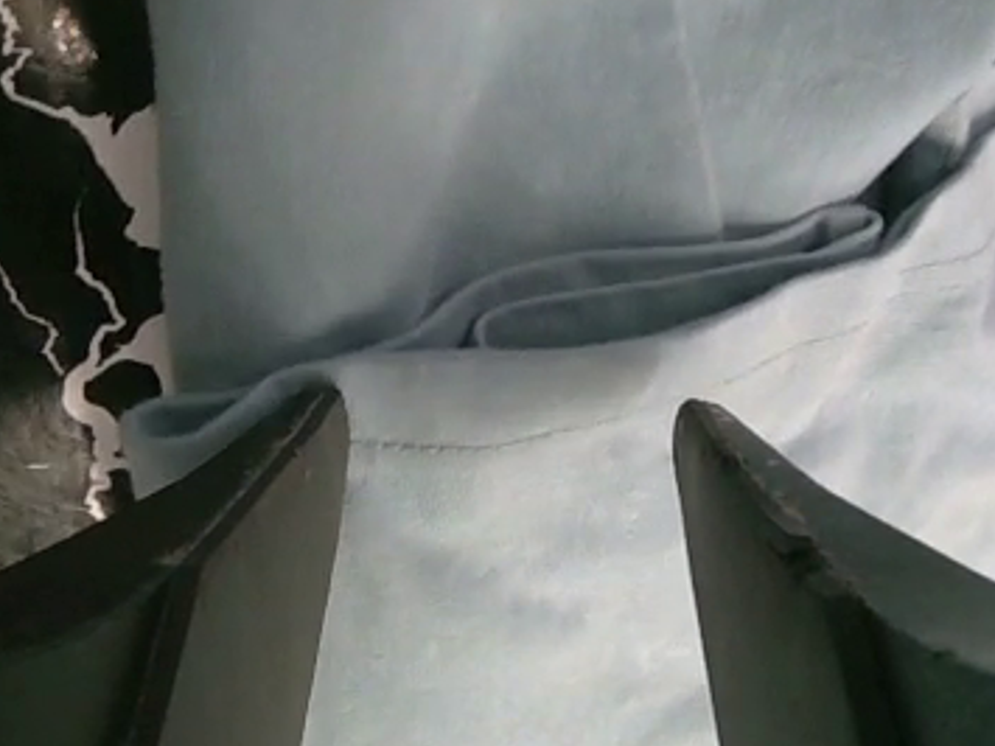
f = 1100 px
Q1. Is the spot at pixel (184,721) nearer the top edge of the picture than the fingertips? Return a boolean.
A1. false

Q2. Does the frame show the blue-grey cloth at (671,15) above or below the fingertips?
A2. above

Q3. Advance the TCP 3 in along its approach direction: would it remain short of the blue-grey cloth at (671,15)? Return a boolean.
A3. false

